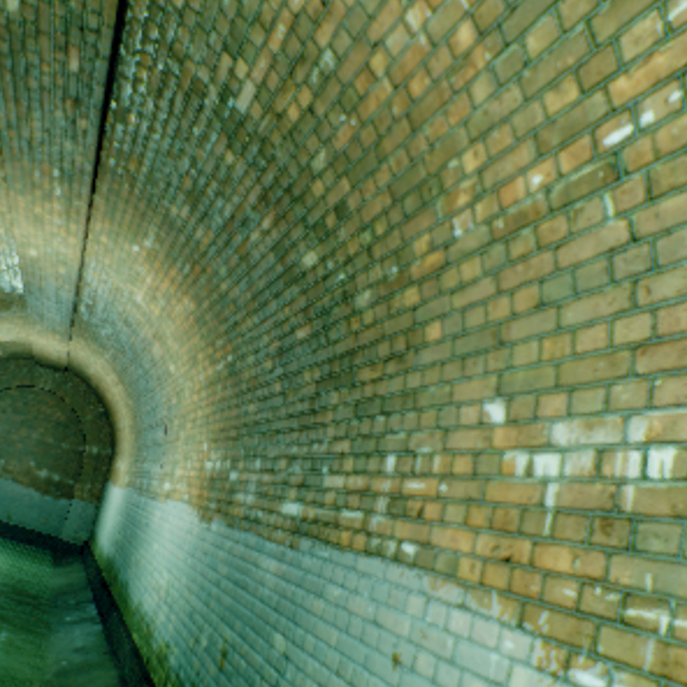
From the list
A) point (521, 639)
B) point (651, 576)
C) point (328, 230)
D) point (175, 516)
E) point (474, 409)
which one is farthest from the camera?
point (175, 516)

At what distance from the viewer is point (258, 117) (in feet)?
13.7

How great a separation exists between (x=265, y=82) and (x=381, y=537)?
234cm

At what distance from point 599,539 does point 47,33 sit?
13.0ft

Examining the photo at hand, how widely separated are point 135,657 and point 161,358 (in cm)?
383

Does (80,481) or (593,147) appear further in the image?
(80,481)

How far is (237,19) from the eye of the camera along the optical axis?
12.2 feet

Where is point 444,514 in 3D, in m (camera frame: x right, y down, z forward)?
(0.35, 0.66, 2.90)

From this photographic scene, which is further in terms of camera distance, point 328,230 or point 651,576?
point 328,230

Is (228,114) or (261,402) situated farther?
(261,402)

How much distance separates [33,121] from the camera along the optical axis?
5.32 meters

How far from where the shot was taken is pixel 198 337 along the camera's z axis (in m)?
7.34

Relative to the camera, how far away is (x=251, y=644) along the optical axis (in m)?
4.39

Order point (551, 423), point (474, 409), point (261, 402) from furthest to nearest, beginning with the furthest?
point (261, 402)
point (474, 409)
point (551, 423)

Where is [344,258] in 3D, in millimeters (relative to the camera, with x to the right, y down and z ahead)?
(-33, -427, 4028)

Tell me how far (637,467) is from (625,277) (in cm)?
54

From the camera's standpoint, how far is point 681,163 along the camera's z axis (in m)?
2.15

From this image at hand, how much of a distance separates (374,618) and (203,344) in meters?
4.55

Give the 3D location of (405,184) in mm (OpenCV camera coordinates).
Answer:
(221, -660, 3360)

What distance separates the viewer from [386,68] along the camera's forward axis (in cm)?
319

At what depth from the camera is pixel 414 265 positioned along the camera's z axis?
11.2 feet

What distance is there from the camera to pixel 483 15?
2664mm

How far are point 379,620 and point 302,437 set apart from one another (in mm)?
1678
